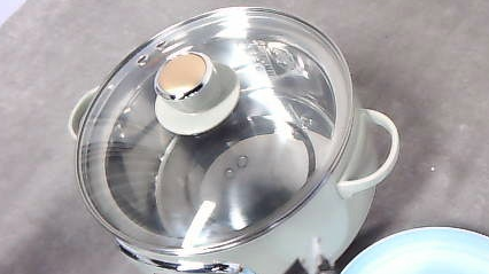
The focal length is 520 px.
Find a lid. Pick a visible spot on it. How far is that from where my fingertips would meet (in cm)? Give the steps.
Where the fingertips would meet: pixel (311, 270), depth ≈ 13.4 cm
Lid: pixel (209, 159), depth ≈ 54.4 cm
Ahead = object depth − fingertip depth = 54.4 − 13.4 = 41.0 cm
Right of the fingertips ≈ -10.8 cm
Down from the fingertips ≈ -3.7 cm
Distance = √(ahead² + right² + down²) = √(41.0² + (-10.8)² + (-3.7)²) = 42.6 cm
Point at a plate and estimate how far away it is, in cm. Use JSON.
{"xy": [416, 272], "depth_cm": 45.7}
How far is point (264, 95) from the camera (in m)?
0.515
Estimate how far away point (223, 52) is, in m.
0.484
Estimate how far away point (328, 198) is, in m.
0.393
